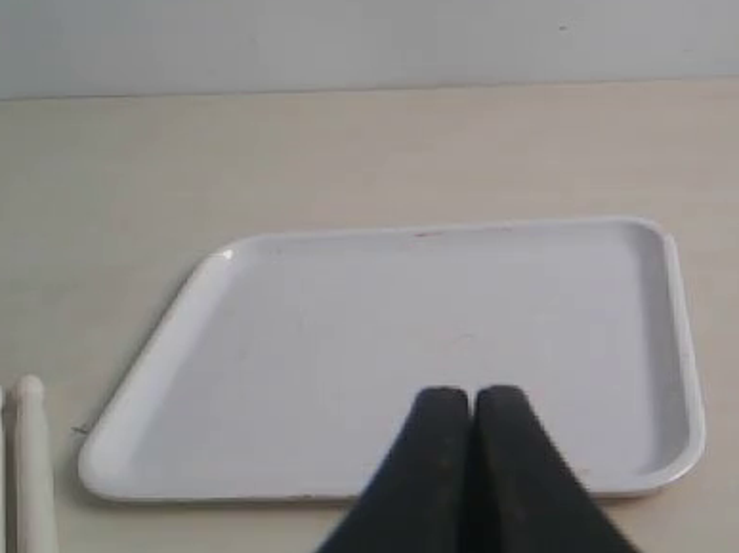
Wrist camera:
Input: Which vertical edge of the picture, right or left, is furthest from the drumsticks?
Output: Right.
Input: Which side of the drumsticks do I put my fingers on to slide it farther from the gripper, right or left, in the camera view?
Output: Right.
